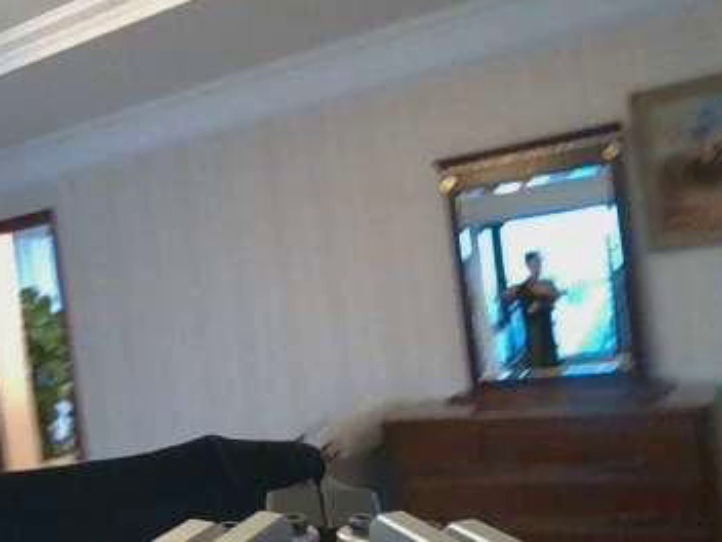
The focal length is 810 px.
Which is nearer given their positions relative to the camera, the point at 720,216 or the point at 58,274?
the point at 720,216

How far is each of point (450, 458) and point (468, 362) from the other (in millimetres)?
545

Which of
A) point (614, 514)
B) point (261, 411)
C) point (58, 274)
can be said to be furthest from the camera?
point (58, 274)

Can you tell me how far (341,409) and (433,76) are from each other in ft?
5.056

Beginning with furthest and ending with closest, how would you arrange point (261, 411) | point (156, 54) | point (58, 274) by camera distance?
point (58, 274)
point (261, 411)
point (156, 54)

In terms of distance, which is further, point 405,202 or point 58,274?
point 58,274

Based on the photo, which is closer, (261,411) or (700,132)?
(700,132)

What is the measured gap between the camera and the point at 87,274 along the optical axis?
4449 mm

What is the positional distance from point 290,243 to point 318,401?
0.768m

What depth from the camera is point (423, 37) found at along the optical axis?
138.46 inches

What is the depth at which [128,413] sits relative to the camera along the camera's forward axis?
4.363 metres

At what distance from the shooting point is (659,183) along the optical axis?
314.1cm

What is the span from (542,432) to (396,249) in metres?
1.103

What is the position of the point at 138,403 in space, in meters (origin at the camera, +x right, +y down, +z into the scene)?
(-1.230, 0.733, 4.327)

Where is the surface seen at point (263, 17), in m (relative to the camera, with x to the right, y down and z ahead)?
(-0.383, -0.986, 3.167)

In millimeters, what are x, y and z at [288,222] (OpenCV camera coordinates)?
(-350, -228, 3855)

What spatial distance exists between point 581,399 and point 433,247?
0.930 meters

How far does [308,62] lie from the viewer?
376.1 centimetres

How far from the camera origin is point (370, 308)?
12.094 ft

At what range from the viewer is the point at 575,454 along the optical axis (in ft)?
9.269

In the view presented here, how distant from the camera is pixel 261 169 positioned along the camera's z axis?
390.5cm

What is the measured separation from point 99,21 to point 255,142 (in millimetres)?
1066

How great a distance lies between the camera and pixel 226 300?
4030 millimetres
